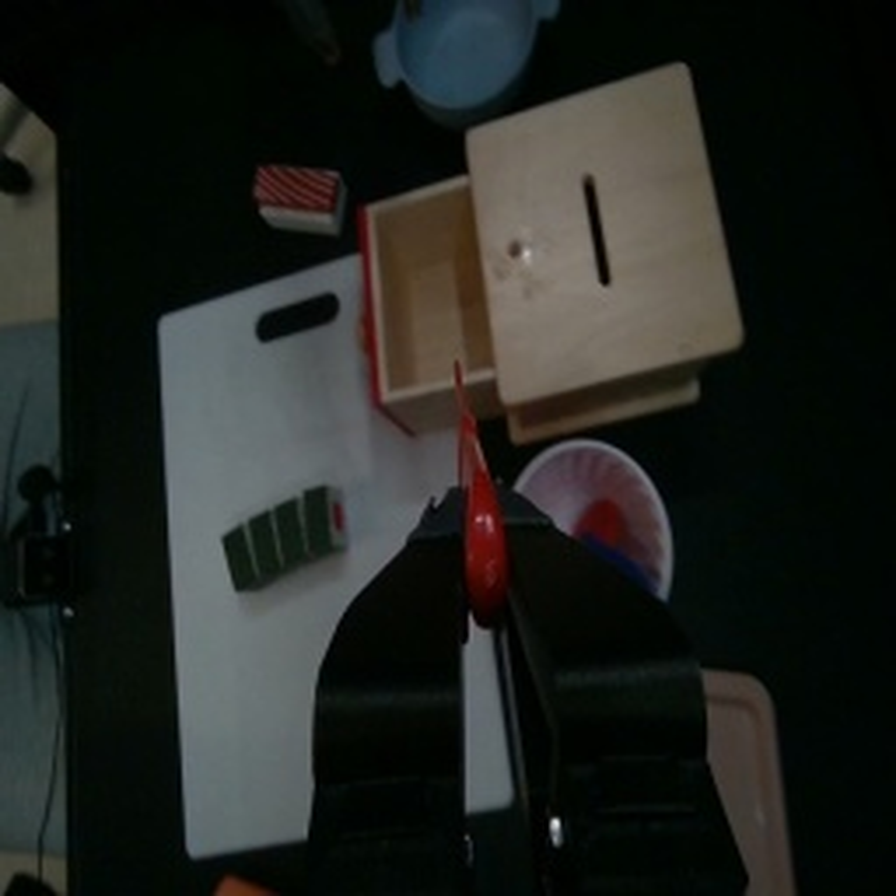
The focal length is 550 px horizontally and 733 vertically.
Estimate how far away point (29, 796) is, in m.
0.68
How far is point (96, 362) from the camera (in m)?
0.53
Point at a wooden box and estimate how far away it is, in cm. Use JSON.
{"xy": [579, 274], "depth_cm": 36.3}
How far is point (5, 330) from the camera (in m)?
0.82
